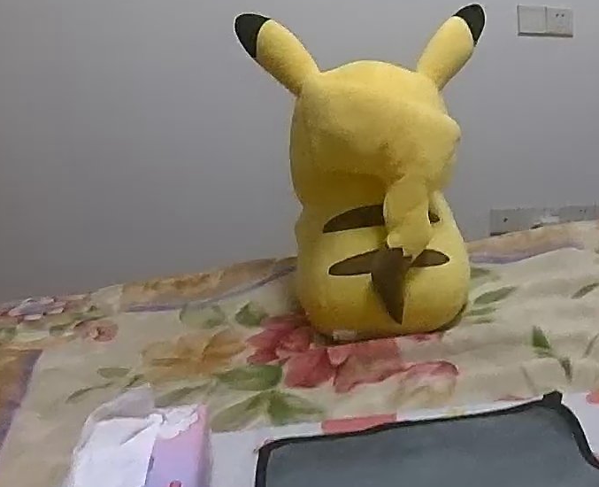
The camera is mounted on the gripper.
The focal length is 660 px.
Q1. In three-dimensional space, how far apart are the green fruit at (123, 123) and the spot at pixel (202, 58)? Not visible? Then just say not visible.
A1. not visible

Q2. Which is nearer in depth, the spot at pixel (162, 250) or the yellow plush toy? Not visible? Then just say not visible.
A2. the yellow plush toy

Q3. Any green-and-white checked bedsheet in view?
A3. no

